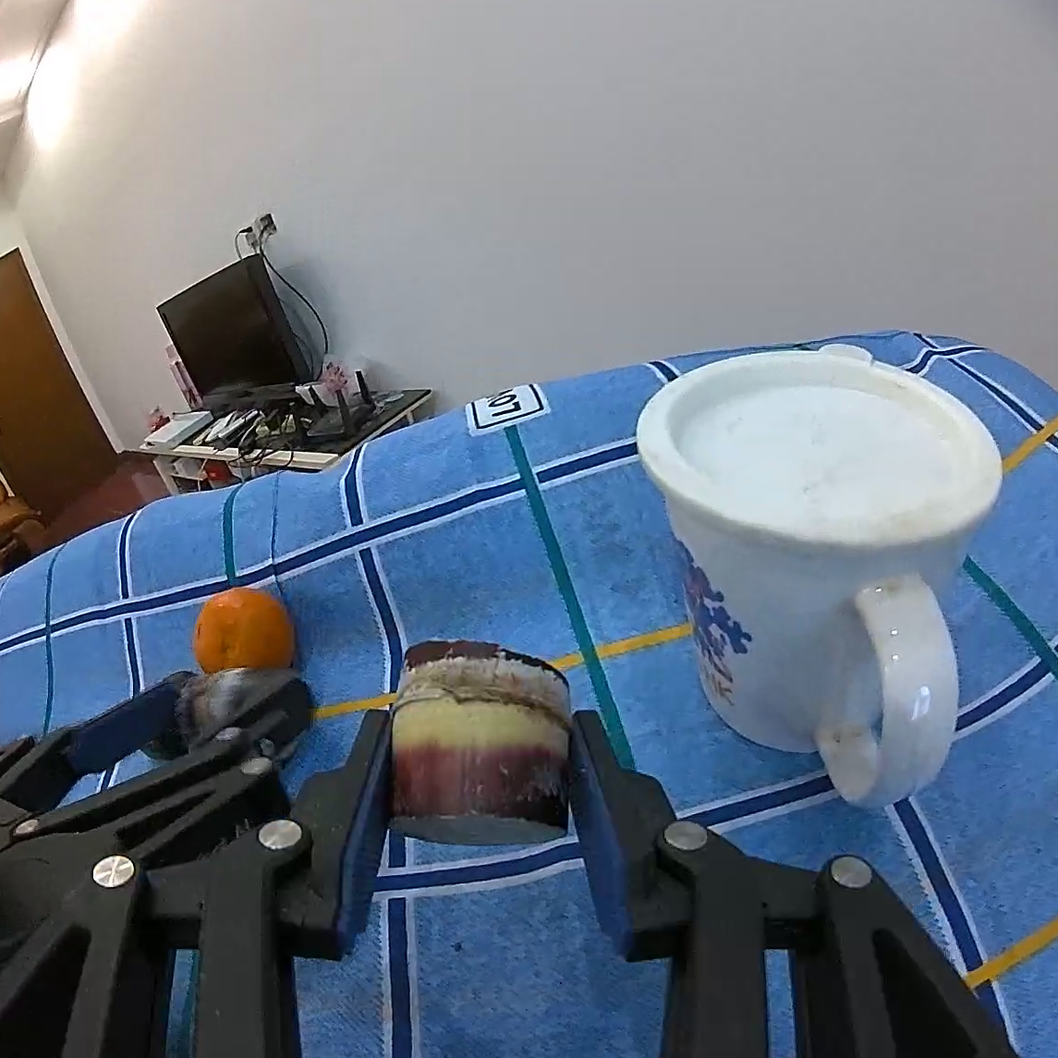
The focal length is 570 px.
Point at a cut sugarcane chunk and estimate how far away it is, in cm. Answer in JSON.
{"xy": [478, 744], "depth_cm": 8.9}
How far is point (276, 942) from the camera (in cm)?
5.4
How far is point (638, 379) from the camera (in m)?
0.246
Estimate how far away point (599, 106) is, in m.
0.747
